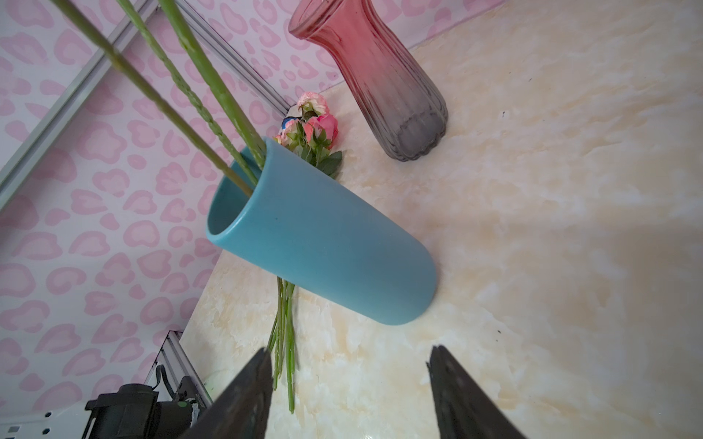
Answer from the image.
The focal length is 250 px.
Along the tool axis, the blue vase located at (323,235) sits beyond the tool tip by 0.08 m.
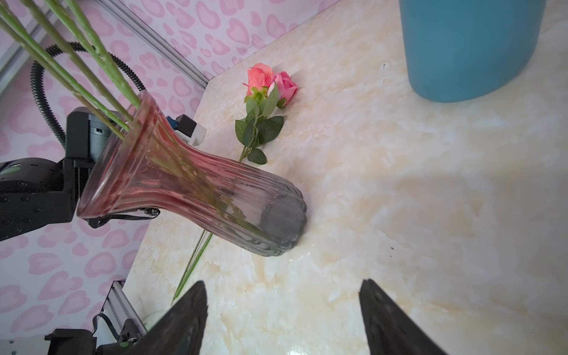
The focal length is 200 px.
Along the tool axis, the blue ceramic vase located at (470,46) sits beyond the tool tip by 0.13 m.
